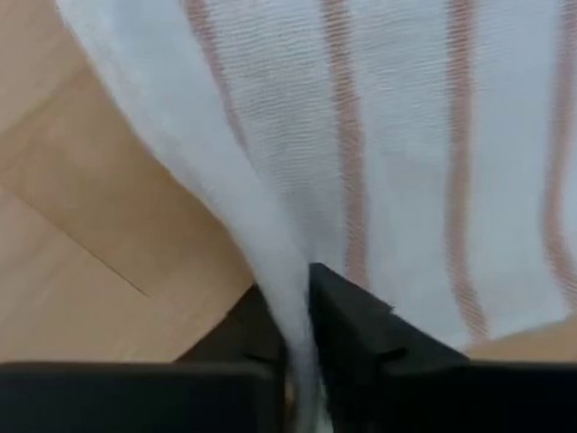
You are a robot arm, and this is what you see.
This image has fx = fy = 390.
The nearer to the camera, of the surface at (345, 143) and the surface at (368, 347), is the surface at (368, 347).
Looking at the surface at (483, 45) and the surface at (533, 304), the one further back is the surface at (533, 304).
The real-world distance between the surface at (105, 312) and the surface at (547, 274) is approximately 6 in.
The real-world distance between the surface at (368, 347) and the surface at (533, 304) is approximately 4 in.
Between the surface at (105, 312) and the surface at (547, 274), the one that lies farther from the camera is the surface at (547, 274).
Relative to the camera, the surface at (527, 148) sits at a depth of 5 in.
